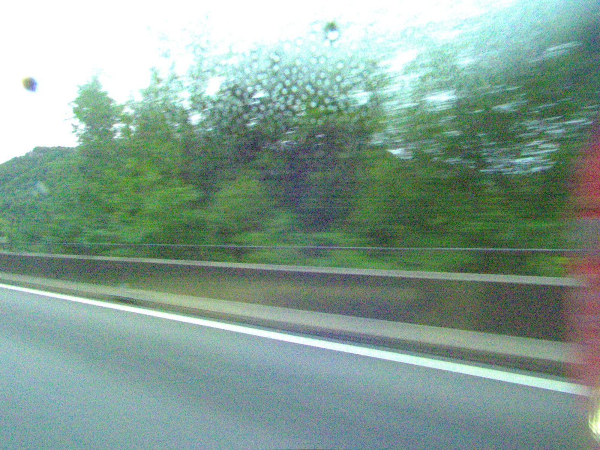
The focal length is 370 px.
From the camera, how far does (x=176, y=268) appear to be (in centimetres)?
865

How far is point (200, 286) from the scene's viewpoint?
8.16 m

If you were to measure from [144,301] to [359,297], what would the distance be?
16.2 ft

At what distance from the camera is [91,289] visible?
377 inches

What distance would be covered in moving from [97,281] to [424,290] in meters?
9.25

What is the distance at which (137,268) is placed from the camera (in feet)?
31.1

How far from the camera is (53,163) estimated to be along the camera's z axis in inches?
1566

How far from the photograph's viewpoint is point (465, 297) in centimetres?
510

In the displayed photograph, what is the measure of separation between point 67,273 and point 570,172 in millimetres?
17224

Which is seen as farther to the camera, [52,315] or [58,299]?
[58,299]

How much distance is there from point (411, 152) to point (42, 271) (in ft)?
45.3

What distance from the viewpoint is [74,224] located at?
23967 millimetres

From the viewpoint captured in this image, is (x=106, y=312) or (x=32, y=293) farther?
(x=32, y=293)

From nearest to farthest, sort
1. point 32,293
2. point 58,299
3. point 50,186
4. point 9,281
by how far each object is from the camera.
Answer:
point 58,299 < point 32,293 < point 9,281 < point 50,186

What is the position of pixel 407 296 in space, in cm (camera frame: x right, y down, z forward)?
(164, 104, 554)

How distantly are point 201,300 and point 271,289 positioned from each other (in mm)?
1798

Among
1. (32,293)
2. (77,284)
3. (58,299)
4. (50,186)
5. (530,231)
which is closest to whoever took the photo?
(58,299)

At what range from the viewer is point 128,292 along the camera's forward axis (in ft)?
29.7

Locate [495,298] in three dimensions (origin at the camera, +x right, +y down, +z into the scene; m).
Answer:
(2.65, 0.95, 4.91)

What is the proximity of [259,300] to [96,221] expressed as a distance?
24.0 metres

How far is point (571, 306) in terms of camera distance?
4.42 metres

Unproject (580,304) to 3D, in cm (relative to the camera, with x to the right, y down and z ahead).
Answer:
(342, 93, 439)

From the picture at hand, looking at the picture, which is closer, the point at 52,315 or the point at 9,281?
the point at 52,315
